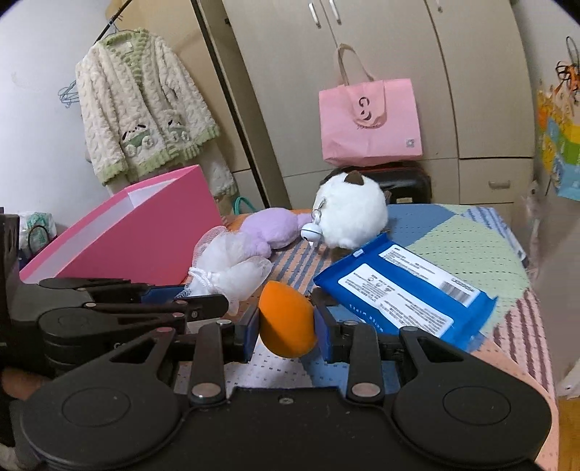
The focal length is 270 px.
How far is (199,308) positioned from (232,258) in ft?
0.182

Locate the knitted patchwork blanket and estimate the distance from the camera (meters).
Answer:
[453, 236], 0.243 meters

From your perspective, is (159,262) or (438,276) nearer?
(438,276)

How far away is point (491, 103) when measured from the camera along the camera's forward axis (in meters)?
0.606

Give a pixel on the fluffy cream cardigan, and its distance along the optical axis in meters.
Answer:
(145, 105), 0.833 meters

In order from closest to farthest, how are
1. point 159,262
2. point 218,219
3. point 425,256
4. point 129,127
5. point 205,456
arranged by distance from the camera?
point 205,456 < point 425,256 < point 159,262 < point 218,219 < point 129,127

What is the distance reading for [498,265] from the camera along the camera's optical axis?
18.8cm

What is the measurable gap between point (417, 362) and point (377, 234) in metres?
0.194

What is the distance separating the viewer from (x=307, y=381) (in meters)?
0.165

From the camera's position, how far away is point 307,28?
0.685m

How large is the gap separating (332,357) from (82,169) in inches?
64.54

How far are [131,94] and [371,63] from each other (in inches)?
34.04

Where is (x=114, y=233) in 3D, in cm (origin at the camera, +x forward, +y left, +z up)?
(23.0, 17.0, 1.8)

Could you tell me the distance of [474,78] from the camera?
0.584 metres

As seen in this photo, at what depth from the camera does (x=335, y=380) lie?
0.158 metres

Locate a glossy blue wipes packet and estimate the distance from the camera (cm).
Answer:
(399, 290), 18.1 cm

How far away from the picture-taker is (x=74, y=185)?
1.127 m

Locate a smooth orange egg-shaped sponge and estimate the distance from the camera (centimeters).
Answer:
(286,319), 13.4 centimeters

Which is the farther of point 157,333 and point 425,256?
point 425,256

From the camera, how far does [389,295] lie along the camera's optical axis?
7.12 inches

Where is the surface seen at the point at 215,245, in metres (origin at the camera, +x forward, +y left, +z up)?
(0.220, 0.057, 0.005)
